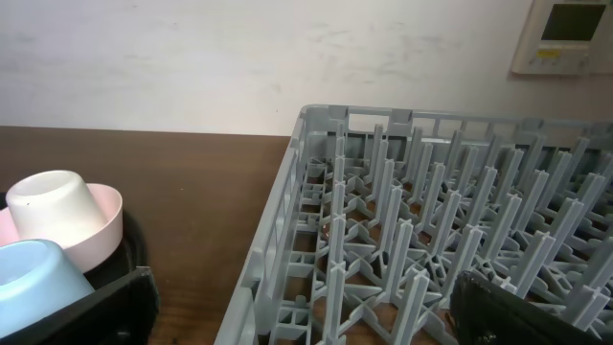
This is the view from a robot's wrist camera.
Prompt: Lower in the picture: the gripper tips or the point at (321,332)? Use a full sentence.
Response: In the picture, the point at (321,332) appears lower than the gripper tips.

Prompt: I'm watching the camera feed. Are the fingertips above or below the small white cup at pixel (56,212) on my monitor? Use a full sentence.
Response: The fingertips appear below the small white cup at pixel (56,212) in the image.

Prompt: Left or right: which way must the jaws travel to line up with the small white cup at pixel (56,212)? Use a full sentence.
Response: To line up with the small white cup at pixel (56,212), the gripper must shift left.

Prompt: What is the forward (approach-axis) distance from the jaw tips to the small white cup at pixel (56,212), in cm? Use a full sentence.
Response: The remaining forward travel before the fingers are even with the small white cup at pixel (56,212) is 16.4 centimeters.

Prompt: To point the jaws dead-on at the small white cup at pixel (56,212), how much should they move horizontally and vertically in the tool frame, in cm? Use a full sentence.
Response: Aligning the claw with the small white cup at pixel (56,212) in the gripper frame takes 22.5 centimeters to the left and 7.8 centimeters down.

